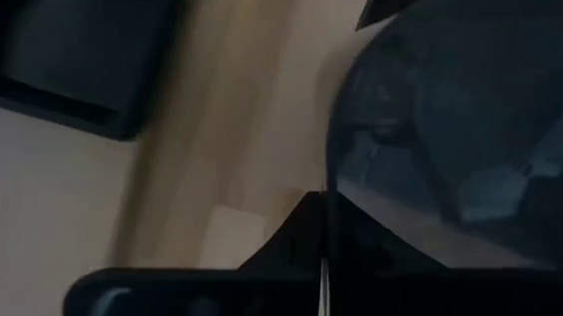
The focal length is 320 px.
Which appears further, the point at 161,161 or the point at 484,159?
the point at 161,161

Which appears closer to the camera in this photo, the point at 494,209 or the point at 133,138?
the point at 494,209

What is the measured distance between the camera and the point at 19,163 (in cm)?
22.6

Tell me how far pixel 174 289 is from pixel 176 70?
0.227 meters

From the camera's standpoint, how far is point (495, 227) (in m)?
0.159

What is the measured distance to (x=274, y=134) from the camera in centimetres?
23.0

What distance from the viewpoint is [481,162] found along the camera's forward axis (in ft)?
0.512

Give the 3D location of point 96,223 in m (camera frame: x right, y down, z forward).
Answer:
(-0.126, 0.044, 0.225)

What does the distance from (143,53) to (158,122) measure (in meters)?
0.050

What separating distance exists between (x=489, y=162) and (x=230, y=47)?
7.33 inches

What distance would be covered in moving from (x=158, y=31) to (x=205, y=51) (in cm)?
3.4

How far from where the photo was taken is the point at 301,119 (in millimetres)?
231

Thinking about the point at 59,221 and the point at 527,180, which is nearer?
the point at 527,180

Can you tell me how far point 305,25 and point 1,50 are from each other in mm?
215

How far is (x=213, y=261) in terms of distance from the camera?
225 millimetres

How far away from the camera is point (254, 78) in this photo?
0.236 metres

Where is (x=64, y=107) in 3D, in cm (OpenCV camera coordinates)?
(-14.5, -3.4, 22.1)

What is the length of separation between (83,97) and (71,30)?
0.049 m

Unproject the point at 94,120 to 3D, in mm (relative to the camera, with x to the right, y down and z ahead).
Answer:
(-123, -25, 219)

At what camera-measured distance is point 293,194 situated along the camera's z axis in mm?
228

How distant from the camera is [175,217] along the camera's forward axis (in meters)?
0.226
